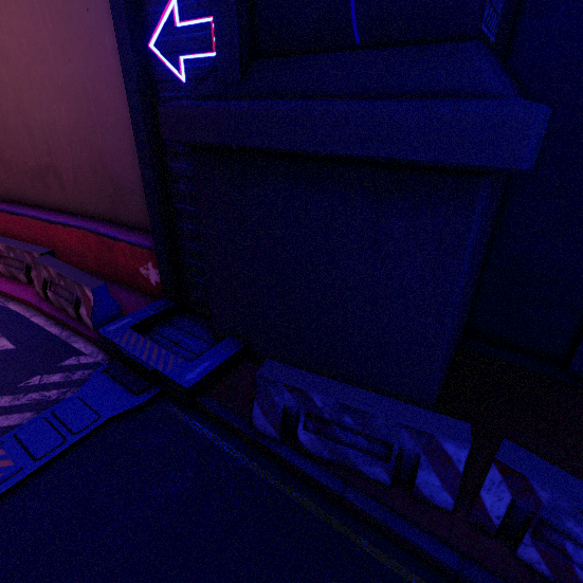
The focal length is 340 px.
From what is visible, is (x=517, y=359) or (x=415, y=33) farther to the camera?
(x=517, y=359)

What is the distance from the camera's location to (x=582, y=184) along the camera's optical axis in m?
4.78

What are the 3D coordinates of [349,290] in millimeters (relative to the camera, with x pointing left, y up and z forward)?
(-731, 24, 4262)

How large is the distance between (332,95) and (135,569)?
5.17 metres

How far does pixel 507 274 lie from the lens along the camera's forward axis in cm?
581

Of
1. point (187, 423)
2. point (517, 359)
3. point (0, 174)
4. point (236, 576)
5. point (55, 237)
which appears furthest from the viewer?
point (0, 174)

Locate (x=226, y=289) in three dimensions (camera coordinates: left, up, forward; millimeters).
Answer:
(1079, 49, 5664)

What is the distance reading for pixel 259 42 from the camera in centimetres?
405

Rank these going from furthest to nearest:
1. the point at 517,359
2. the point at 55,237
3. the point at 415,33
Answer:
1. the point at 55,237
2. the point at 517,359
3. the point at 415,33

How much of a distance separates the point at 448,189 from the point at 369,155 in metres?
0.81

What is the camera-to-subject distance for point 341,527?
12.6 ft

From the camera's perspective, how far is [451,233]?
3.30 meters

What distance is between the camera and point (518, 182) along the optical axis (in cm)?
518

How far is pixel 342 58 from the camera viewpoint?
351 cm

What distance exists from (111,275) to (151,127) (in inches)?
173

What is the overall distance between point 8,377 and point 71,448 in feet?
7.41

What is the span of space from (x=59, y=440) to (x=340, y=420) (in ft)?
12.3

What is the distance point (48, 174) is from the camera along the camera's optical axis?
351 inches

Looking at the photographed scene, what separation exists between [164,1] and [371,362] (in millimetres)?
5723

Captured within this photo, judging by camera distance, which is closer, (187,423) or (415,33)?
(415,33)

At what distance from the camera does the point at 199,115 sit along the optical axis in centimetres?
414

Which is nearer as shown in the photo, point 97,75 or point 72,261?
point 97,75

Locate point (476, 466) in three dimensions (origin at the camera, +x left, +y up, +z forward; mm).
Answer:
(-2262, -2120, 4260)
